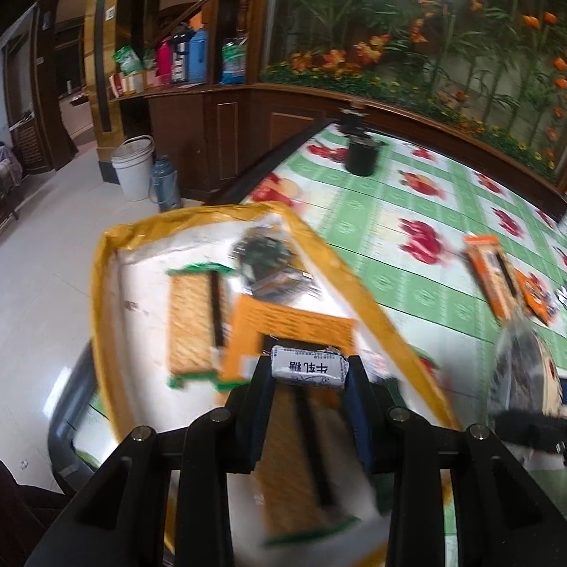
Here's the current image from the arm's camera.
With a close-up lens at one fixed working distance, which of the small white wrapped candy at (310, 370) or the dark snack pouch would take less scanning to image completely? the small white wrapped candy
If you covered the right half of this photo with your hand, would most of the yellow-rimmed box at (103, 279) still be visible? yes
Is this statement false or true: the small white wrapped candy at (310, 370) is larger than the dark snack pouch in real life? false
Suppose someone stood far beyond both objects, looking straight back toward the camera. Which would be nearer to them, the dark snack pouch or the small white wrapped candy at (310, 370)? the dark snack pouch
